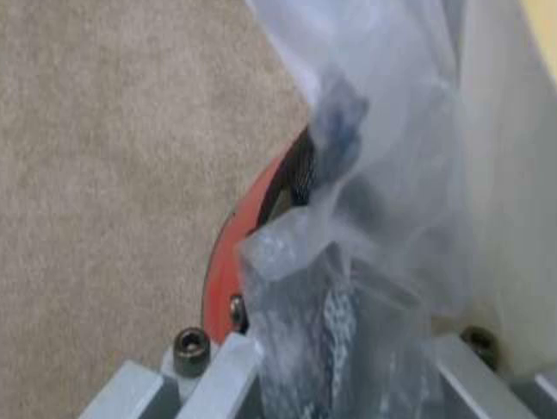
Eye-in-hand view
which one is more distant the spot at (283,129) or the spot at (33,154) The spot at (283,129), by depth.
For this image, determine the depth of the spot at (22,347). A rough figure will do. Around 41 cm.
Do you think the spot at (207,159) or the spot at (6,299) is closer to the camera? Closer: the spot at (6,299)
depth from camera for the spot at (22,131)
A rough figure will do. Somewhere near 51 cm.
